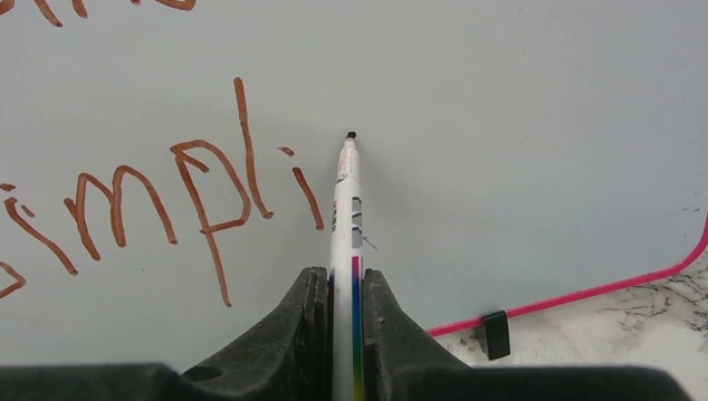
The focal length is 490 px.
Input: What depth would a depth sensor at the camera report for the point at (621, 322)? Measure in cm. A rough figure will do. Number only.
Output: 28
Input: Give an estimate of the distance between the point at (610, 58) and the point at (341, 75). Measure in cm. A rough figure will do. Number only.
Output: 11
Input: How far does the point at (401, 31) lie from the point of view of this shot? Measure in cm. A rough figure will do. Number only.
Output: 18
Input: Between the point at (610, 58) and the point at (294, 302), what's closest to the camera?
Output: point at (294, 302)
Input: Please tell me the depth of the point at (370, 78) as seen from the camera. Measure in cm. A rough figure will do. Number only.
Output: 19
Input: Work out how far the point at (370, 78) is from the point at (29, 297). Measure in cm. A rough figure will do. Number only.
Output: 18
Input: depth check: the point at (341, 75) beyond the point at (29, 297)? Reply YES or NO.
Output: NO
